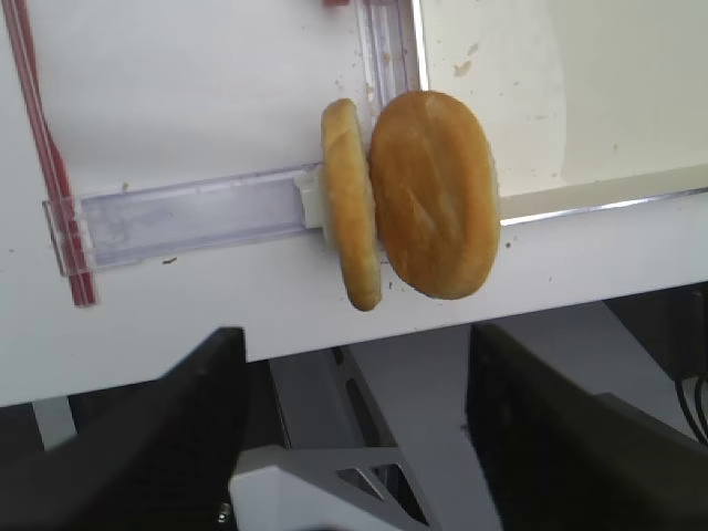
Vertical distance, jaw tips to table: 17.6 cm
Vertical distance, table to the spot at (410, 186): 5.8 cm
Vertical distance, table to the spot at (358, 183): 9.5 cm
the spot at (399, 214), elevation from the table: 4.6 cm
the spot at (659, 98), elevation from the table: 0.0 cm
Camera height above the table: 28.7 cm
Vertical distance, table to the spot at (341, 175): 9.4 cm
